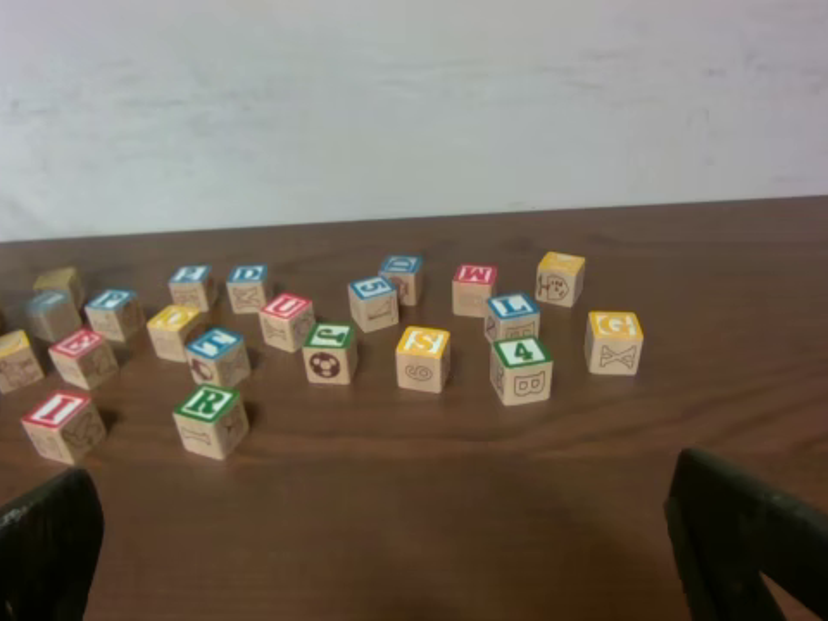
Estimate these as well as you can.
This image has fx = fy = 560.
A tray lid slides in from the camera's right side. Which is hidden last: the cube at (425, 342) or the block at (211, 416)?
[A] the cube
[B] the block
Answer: [B] the block
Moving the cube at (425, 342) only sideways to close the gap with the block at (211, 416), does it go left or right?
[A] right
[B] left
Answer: [B] left
